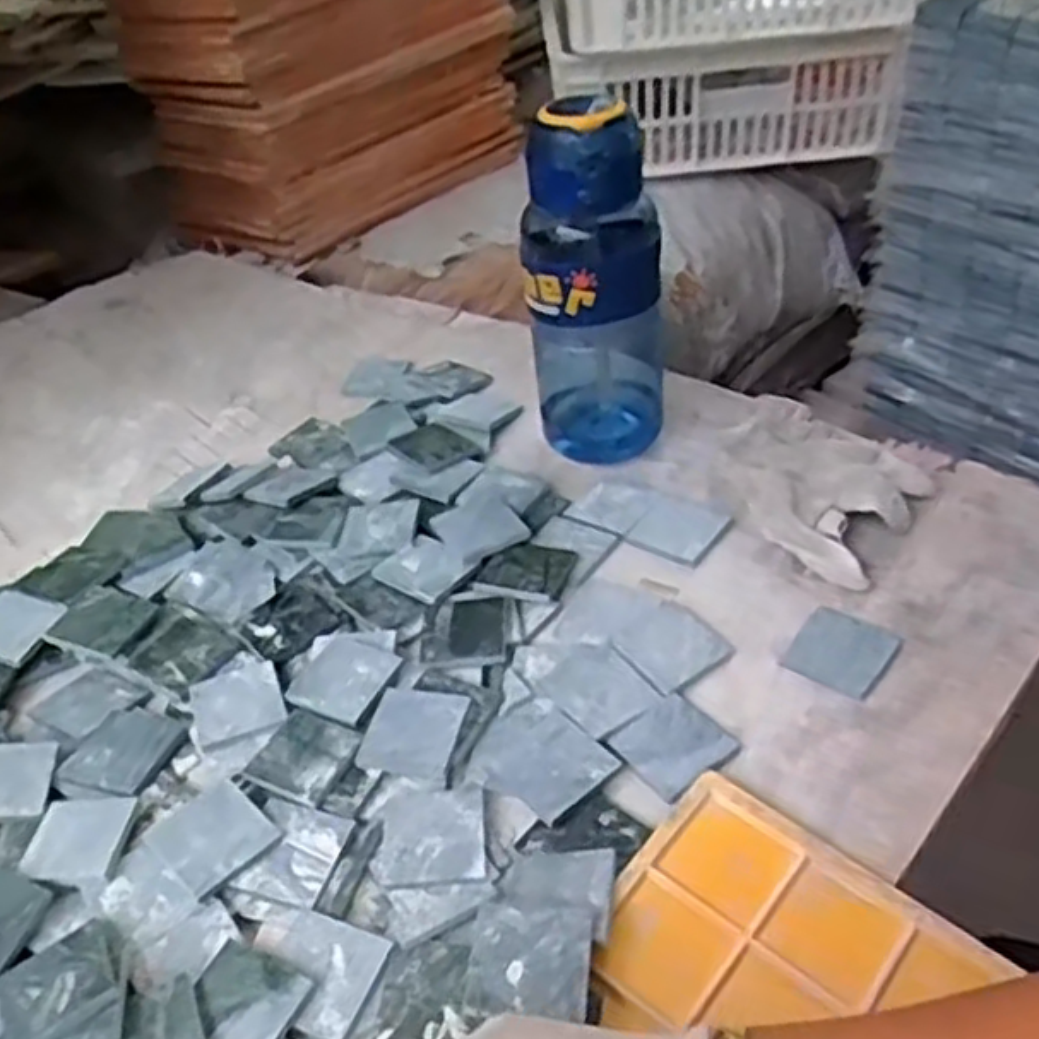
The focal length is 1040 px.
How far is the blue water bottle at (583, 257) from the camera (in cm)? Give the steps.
Edges: (587, 95), (594, 466)
Real span ≈ 23.5 cm
Span in the image = sqrt((594 - 587)^2 + (466 - 95)^2) = 371 px
Depth = focal length * real span / span in the image = 1040 * 23.5 / 371 = 65.9 cm
